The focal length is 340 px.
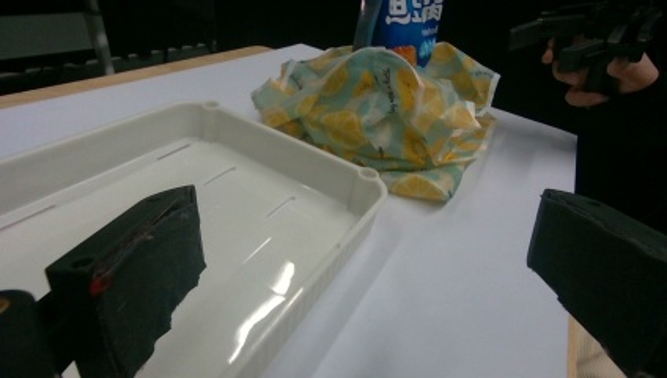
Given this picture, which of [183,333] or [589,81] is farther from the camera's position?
[589,81]

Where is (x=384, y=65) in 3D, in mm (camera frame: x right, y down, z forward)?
(39, -95, 260)

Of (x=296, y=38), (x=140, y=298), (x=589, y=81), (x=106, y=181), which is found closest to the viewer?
(x=140, y=298)

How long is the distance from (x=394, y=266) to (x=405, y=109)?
0.120m

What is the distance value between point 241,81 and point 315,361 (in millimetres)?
400

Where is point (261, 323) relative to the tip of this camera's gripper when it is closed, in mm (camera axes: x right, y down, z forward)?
(-49, 67, 75)

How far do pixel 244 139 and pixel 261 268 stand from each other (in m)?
0.134

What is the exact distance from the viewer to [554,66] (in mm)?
413

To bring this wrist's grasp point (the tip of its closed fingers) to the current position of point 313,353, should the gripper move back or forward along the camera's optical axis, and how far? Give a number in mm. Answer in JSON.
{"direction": "forward", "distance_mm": 66}

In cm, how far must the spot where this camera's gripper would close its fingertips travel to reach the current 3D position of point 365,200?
15.1

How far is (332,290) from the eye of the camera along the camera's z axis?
0.214 metres

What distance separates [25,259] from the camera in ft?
0.648

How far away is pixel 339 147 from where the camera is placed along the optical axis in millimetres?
308

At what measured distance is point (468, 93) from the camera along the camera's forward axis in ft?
1.430

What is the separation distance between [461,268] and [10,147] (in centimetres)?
37.3

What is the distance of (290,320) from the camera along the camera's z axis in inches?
6.78

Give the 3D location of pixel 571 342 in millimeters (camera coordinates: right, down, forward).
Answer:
(147, 95, 210)

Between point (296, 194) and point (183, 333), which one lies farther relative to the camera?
point (296, 194)

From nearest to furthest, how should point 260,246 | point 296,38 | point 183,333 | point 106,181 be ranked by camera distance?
point 183,333 → point 260,246 → point 106,181 → point 296,38

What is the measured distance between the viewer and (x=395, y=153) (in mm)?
297

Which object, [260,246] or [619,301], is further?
[260,246]

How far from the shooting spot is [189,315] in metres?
0.185

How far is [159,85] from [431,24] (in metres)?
0.330

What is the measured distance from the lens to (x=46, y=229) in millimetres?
217

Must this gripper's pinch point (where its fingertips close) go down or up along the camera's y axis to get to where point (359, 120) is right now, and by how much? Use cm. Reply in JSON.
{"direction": "up", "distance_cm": 6.3}

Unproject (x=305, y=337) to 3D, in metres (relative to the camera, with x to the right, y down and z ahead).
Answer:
(-0.015, 0.081, 0.186)

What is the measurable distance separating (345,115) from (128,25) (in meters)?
2.379
